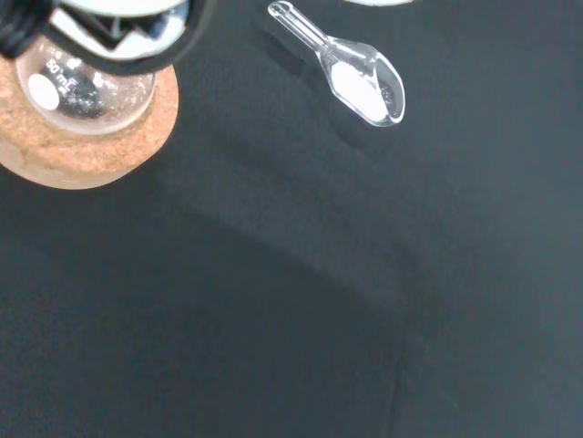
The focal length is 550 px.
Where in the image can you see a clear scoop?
(363, 76)

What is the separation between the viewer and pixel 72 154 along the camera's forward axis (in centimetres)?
20.4

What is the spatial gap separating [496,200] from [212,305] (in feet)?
0.847

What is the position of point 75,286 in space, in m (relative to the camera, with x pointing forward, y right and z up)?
(0.226, -0.088, -0.027)

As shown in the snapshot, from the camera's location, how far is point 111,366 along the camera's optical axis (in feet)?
0.751

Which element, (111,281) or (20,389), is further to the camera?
(111,281)

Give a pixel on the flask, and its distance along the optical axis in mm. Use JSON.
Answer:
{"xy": [87, 91], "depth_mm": 201}

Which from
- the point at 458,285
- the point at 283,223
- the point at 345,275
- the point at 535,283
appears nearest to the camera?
the point at 283,223

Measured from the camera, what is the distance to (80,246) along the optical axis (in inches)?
9.05

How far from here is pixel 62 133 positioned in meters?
0.202

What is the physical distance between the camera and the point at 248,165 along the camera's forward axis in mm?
289

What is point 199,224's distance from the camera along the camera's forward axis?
0.265 meters

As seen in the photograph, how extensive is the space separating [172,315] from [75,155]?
3.29 inches

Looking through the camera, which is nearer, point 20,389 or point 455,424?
point 20,389

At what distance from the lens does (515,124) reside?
464 mm

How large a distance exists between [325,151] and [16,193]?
0.552 feet

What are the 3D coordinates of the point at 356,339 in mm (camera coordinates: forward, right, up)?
(314, 35, -68)

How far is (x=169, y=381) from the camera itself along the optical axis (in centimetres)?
24.3

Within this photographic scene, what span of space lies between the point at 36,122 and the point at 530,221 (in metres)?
0.379
